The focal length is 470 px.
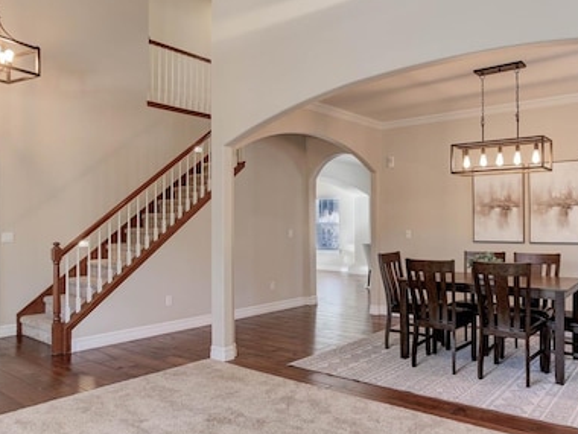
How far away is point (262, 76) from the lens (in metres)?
4.51

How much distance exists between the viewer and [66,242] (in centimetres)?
671

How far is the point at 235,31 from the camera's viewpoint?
15.9 feet

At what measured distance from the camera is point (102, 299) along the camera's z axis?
5.62 meters

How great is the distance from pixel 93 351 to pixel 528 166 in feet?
16.3

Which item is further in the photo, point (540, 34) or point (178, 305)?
point (178, 305)

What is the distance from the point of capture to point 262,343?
548 cm

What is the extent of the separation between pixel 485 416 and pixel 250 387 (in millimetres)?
1874

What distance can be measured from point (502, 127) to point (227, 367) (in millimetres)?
4481

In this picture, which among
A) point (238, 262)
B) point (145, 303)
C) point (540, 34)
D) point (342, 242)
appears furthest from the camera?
point (342, 242)

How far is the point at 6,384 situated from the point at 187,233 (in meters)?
2.57

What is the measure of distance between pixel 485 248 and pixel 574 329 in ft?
7.62

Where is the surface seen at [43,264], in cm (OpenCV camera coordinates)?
(-307, 60, 655)

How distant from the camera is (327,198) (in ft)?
48.0

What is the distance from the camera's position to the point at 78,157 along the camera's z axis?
680 cm

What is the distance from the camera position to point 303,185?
8.30m

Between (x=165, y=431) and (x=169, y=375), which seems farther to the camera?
(x=169, y=375)

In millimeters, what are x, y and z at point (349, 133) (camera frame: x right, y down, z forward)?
(874, -1184, 6643)

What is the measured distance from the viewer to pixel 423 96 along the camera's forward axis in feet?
18.5

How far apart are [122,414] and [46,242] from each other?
372cm

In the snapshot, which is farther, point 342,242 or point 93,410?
point 342,242

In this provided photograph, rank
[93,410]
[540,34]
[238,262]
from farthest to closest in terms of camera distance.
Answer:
[238,262] → [93,410] → [540,34]

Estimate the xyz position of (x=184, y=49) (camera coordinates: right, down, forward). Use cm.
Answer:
(-176, -293, 864)
